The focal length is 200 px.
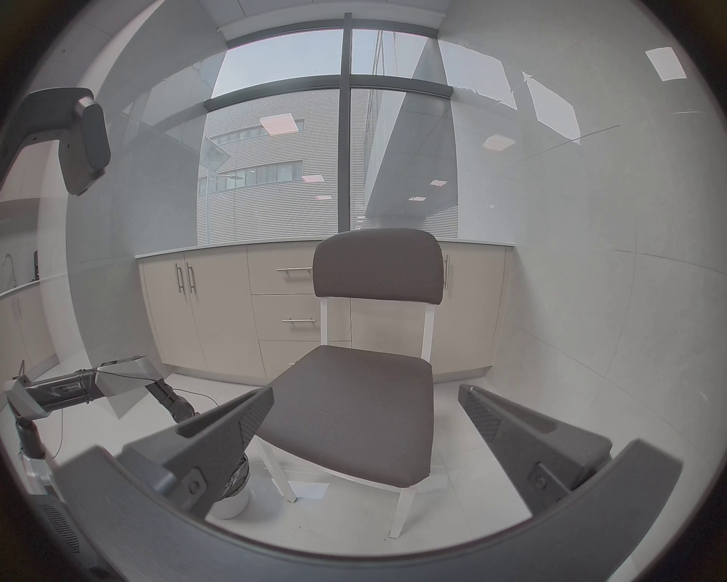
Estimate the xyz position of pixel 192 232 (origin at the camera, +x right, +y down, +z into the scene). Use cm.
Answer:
(-130.3, -45.1, 116.6)

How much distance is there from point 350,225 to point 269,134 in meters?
0.893

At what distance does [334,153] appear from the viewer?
3.651ft

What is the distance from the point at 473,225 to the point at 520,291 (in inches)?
22.10

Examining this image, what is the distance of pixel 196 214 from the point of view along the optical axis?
115.5cm

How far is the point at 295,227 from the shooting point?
1.221 m

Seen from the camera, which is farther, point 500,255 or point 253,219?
point 253,219

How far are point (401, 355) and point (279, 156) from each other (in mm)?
1393

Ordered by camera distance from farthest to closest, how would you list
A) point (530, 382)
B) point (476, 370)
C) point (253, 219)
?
point (253, 219), point (476, 370), point (530, 382)

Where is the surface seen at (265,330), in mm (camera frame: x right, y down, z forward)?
(-451, 185, 849)

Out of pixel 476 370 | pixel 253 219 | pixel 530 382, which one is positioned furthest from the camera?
pixel 253 219

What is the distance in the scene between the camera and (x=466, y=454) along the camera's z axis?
0.570 meters

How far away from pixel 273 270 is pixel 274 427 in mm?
643

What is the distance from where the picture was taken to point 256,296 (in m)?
0.809

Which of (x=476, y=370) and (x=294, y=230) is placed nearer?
(x=476, y=370)

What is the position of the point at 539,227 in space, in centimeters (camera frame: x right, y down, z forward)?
(74.0, -26.5, 62.5)

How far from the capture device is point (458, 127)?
3.542ft

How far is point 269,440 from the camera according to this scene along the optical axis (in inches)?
10.46

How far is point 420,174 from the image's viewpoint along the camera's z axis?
1.211 m

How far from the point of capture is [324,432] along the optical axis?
28.1 cm

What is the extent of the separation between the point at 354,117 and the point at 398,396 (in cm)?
155.8

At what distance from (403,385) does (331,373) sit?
0.583 ft

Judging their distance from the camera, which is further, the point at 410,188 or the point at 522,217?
the point at 410,188
